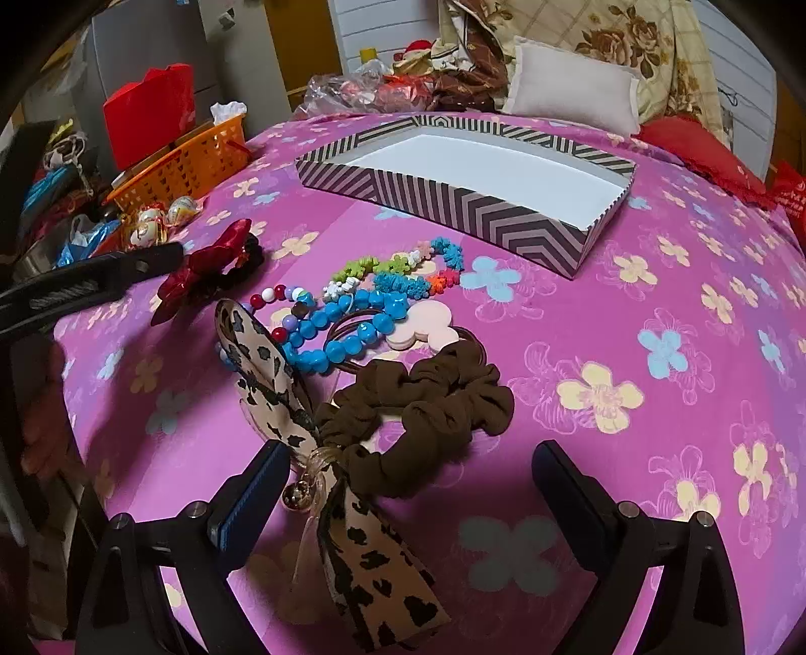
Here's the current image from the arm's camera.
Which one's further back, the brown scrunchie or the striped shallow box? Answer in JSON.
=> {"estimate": "striped shallow box"}
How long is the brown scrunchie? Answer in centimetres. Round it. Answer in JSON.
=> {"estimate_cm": 7}
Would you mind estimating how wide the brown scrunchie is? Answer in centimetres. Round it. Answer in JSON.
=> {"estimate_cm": 5}
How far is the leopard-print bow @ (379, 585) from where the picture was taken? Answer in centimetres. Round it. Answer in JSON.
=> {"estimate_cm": 6}
